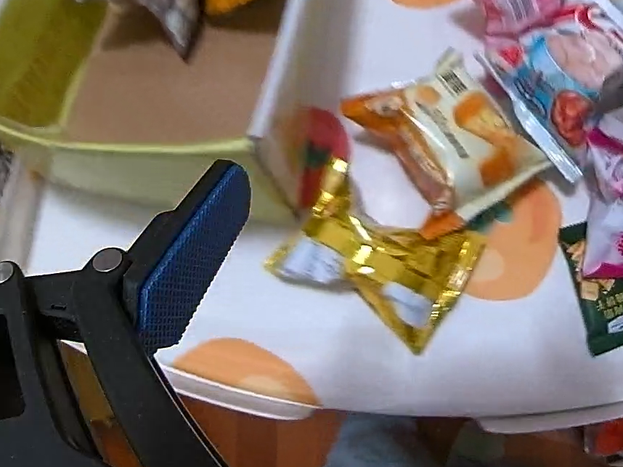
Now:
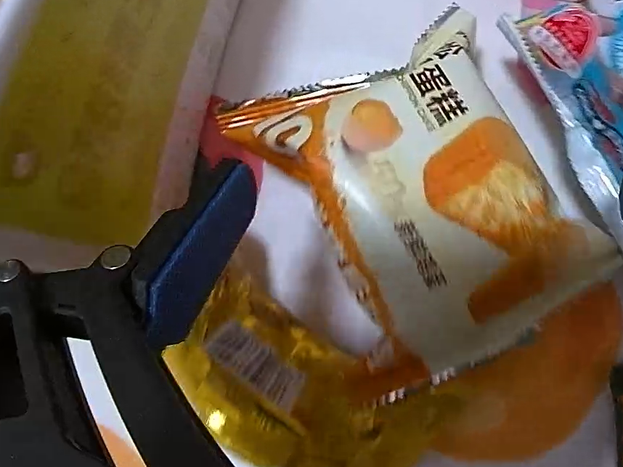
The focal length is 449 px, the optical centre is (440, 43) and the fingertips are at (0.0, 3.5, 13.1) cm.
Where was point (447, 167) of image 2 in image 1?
[462, 110]
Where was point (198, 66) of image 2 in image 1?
[308, 86]
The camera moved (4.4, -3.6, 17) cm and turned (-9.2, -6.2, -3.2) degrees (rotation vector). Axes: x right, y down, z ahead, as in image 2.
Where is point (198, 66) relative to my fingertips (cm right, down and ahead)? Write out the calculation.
In image 1: (308, 86)
Lens distortion: too large to triangulate
Estimated depth ≈ 18.5 cm
Right of the camera ≈ -11.1 cm
Down from the camera ≈ 1.1 cm
Offset = (right, down, depth) - fingertips = (-11.1, 1.1, 18.5) - (0.0, 3.5, 13.1) = (-11.1, -2.4, 5.4) cm
Between the fingers? no
